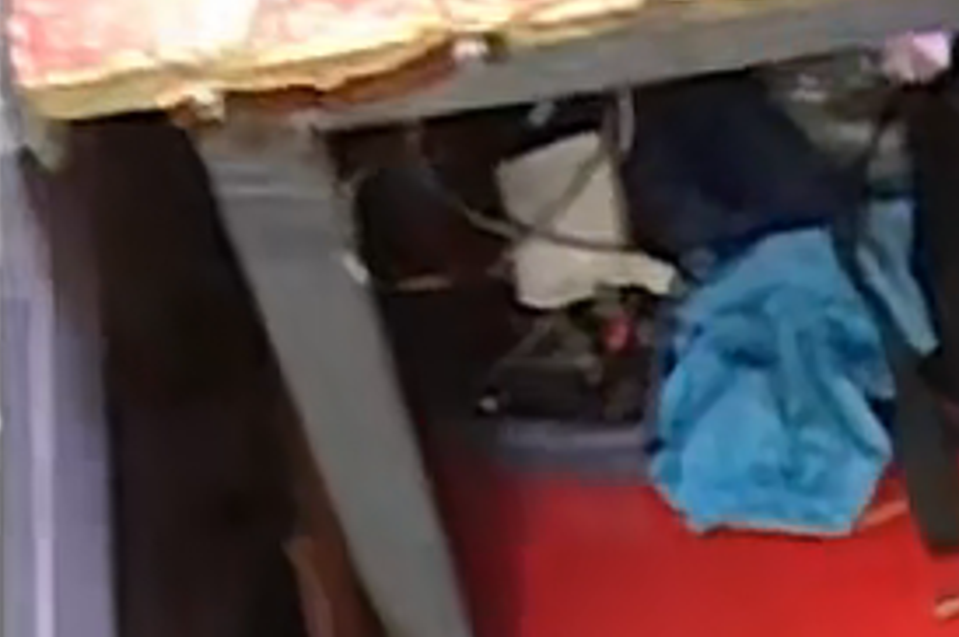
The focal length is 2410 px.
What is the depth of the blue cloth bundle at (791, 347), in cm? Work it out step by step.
Edges: (798, 228), (795, 535)
Real span ≈ 13.5 cm
Span in the image = √((798 − 795)² + (535 − 228)²) = 307 px
Depth = focal length × real span ÷ span in the image = 2410 × 13.5 ÷ 307 = 106.0 cm
